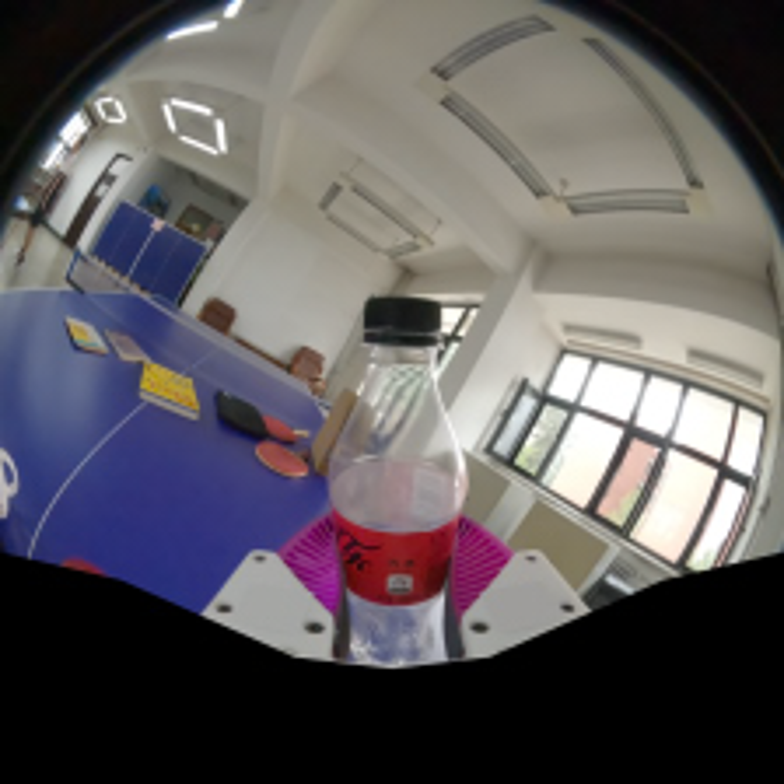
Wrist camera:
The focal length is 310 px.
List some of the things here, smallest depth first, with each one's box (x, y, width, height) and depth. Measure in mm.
yellow book: [140, 364, 60, 56]; 671 mm
red table tennis paddle: [256, 441, 52, 39]; 797 mm
cardboard box: [312, 388, 45, 88]; 1012 mm
brown chair: [196, 298, 38, 38]; 5026 mm
brown chair: [287, 346, 39, 50]; 6215 mm

